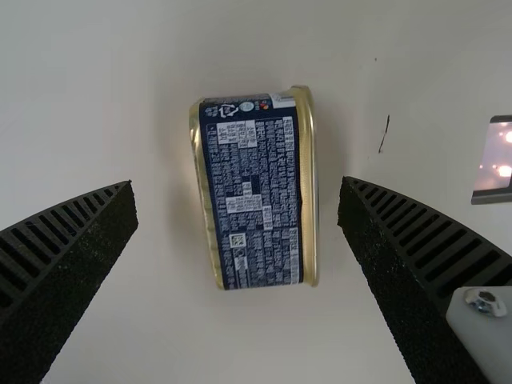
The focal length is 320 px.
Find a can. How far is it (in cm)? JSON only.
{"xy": [253, 142], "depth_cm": 12.5}
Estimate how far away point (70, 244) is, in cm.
8.4
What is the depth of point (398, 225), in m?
0.089
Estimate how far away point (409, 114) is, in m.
0.187
